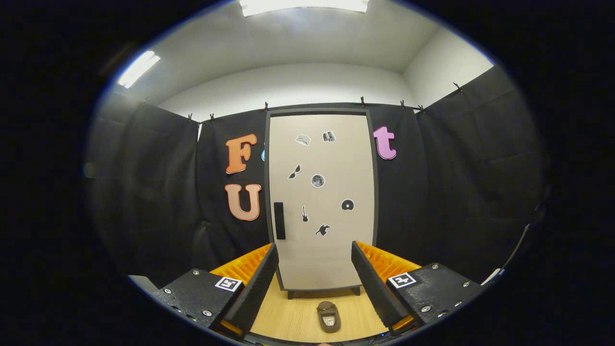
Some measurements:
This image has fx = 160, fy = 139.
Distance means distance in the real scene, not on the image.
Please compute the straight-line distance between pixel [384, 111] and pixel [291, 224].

That's roughly 44.7 inches.

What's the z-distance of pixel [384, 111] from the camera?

Roughly 40.4 inches from the viewpoint.

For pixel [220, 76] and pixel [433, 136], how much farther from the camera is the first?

I'd say 15.1 inches.

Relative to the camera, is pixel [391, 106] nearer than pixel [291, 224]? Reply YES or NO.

NO.

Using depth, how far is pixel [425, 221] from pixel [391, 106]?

That's roughly 42.0 inches.

